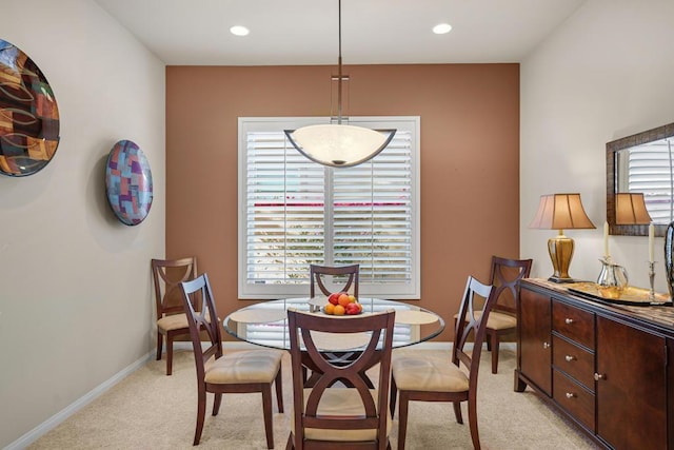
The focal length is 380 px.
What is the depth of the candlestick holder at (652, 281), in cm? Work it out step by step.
Edge pixels: (652, 261), (652, 301)
Real size ≈ 21.2 cm
Size in pixels = 301 - 261 = 40 px
Distance from the camera = focal length * real size / size in pixels = 380 * 21.2 / 40 = 201.4 cm
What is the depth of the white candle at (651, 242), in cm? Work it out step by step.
Edge pixels: (651, 221), (651, 263)
Real size ≈ 21.3 cm
Size in pixels = 263 - 221 = 42 px
Distance from the camera = focal length * real size / size in pixels = 380 * 21.3 / 42 = 192.7 cm
